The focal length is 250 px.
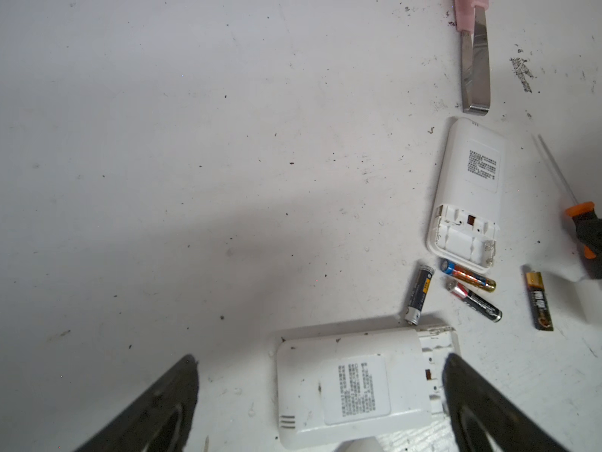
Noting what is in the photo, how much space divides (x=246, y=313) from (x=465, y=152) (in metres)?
0.21

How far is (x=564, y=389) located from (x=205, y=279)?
27.7 centimetres

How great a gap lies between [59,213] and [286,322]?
167 millimetres

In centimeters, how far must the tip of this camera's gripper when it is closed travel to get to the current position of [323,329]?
8.5

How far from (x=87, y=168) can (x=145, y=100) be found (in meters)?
0.07

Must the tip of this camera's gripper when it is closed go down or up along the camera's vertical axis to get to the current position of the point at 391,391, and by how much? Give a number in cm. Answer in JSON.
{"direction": "down", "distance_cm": 4.9}

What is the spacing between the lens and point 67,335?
163 mm

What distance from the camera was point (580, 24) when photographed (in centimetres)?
30.5

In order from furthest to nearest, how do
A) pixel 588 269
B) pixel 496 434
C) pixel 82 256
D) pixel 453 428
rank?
pixel 588 269, pixel 82 256, pixel 453 428, pixel 496 434

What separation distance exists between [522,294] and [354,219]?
5.95 inches

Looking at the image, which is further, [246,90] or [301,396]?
[246,90]

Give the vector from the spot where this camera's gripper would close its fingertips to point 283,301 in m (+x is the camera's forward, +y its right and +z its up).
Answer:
(0.084, -0.018, 0.000)

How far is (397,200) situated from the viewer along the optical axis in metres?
0.21

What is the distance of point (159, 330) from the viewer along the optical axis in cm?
16.8

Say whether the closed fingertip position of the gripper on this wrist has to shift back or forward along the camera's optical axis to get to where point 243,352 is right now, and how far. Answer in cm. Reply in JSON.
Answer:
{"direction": "forward", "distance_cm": 7.4}

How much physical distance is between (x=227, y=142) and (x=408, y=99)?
176mm

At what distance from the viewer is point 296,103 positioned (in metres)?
0.23

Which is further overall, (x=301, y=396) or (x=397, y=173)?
(x=397, y=173)

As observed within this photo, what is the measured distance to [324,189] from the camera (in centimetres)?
20.5

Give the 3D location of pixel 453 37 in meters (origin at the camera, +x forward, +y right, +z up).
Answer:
(0.271, 0.174, 0.199)

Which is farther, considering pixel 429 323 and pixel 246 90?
pixel 246 90

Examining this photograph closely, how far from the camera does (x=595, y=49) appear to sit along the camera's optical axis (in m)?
0.29

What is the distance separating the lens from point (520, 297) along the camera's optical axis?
0.20 metres

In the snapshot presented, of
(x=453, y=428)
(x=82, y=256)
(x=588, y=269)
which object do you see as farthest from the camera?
(x=588, y=269)

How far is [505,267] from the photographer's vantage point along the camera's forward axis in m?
0.20

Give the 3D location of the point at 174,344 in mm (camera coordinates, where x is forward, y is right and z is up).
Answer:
(167, -78, -69)

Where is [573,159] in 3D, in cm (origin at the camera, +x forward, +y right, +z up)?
(24.1, 28.4, 6.5)
